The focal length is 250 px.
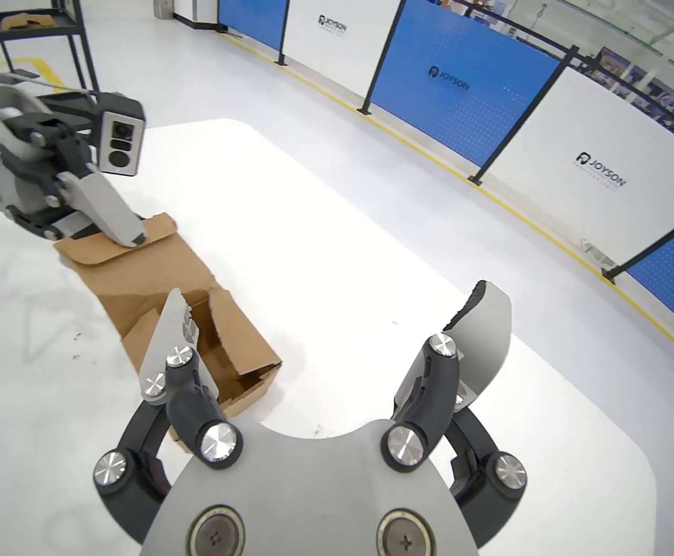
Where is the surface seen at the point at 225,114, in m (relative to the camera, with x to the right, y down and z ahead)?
(-0.742, -1.274, 1.983)

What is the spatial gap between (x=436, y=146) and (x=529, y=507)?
2.765m

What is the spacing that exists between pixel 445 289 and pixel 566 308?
5.901 ft

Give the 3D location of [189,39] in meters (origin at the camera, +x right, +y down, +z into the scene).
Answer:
(-1.604, -2.961, 3.001)

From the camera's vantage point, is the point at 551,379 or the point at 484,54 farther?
the point at 484,54

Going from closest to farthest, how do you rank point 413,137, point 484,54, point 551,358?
1. point 551,358
2. point 484,54
3. point 413,137

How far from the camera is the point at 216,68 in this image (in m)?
2.565

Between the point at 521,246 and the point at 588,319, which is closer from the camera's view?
the point at 588,319

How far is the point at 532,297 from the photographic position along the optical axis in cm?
149.3

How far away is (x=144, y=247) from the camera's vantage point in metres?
0.177

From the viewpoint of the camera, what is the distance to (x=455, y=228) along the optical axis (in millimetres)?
1735

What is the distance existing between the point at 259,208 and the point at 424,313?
11.74 inches

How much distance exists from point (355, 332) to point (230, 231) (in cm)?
22.3

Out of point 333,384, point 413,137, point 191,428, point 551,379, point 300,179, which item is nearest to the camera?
point 191,428

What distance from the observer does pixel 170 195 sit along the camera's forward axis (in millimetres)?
381

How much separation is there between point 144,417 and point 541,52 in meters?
2.757

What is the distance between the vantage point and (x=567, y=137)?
167.4 centimetres

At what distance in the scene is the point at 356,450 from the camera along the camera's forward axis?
0.058m

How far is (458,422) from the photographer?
0.079 metres

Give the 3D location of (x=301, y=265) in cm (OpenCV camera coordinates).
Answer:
(-2.6, -1.2, 35.8)

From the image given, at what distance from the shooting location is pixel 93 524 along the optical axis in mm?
167

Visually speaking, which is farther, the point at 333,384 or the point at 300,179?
the point at 300,179

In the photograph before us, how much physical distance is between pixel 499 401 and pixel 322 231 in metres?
0.336
